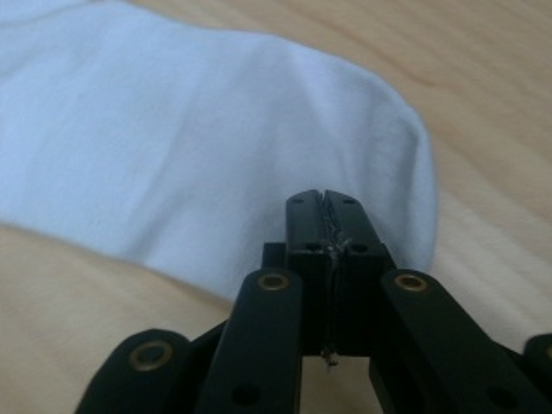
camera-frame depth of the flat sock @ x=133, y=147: 11.3 cm
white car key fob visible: false
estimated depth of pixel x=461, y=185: 12.2 cm
